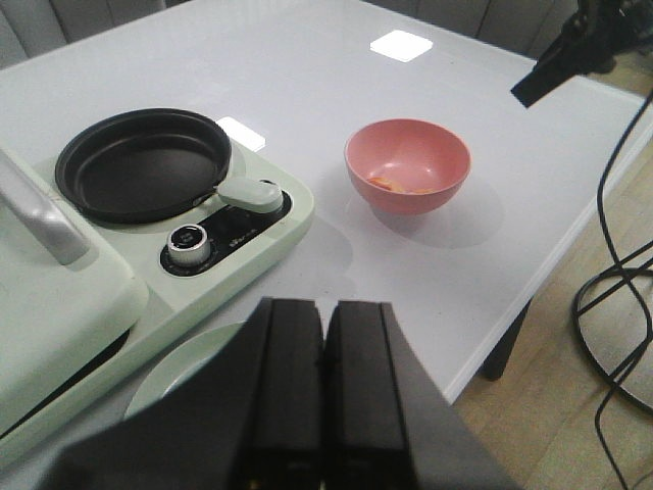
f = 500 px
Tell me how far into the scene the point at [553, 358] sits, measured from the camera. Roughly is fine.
1302 mm

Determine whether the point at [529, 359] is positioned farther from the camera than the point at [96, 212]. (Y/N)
Y

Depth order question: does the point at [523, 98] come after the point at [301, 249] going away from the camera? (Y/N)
N

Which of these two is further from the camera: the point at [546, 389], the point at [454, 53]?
the point at [546, 389]

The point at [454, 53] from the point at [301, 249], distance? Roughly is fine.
487 mm

